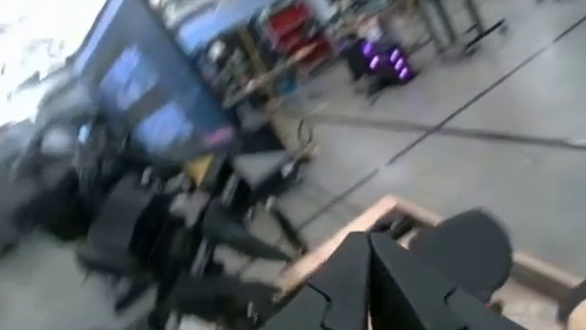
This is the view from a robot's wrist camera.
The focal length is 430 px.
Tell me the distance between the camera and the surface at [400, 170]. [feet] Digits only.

10.4

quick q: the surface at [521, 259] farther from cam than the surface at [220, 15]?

no

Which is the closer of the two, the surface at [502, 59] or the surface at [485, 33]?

surface at [502, 59]

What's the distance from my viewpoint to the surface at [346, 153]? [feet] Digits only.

13.5

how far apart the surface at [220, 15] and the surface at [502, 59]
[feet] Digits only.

9.8

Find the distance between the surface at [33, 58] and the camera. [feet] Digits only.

15.2

